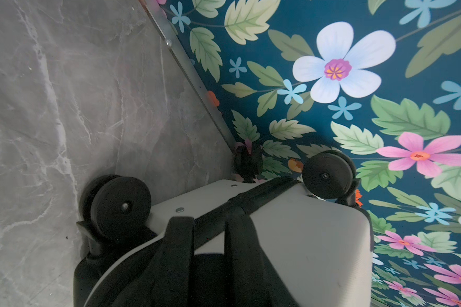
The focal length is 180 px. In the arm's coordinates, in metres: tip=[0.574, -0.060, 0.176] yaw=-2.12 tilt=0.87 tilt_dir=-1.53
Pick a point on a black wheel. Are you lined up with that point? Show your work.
Black wheel: pixel (94, 185)
Going straight down, the gripper lands at: (124, 202)
Offset right in the picture: about -0.020 m
Offset up in the picture: about 0.015 m
Picture right, in the arm's axes = (cos(yaw), sin(yaw)) = (cos(-2.12), sin(-2.12)) = (-0.522, -0.853)
Picture up, in the arm's axes = (-sin(yaw), cos(yaw)) = (0.853, -0.522)
Move = offset right * picture right + offset up * picture up = -0.020 * (-0.522, -0.853) + 0.015 * (0.853, -0.522) = (0.023, 0.009) m
Target = tip + move = (0.574, -0.060) + (0.023, 0.009) = (0.597, -0.051) m
Distance to move = sqrt(0.023^2 + 0.009^2) = 0.025 m
Lined up (within 0.02 m)? 0.025 >= 0.02, so no
